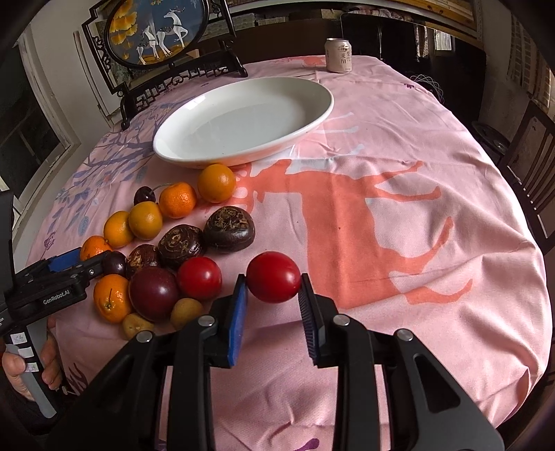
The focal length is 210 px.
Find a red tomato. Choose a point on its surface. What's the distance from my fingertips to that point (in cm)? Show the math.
Where the fingertips would meet: pixel (276, 285), depth ≈ 12.9 cm
Red tomato: pixel (274, 276), depth ≈ 10.9 cm
Forward = object depth − fingertip depth = 10.9 − 12.9 = -2.0 cm
Right of the fingertips ≈ -0.1 cm
Down from the fingertips ≈ -1.1 cm
Total distance = √(forward² + right² + down²) = √((-2.0)² + (-0.1)² + (-1.1)²) = 2.3 cm
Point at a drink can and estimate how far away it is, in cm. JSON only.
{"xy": [338, 56], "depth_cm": 36.2}
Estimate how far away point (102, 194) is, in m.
0.265
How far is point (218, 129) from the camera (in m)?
0.280
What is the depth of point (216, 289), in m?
0.139
